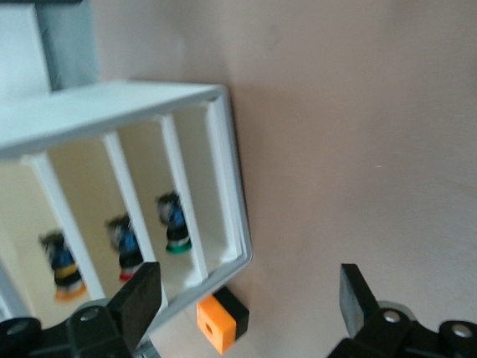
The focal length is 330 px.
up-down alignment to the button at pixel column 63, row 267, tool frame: 3 inches down.
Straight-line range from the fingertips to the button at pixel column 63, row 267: 12 inches.
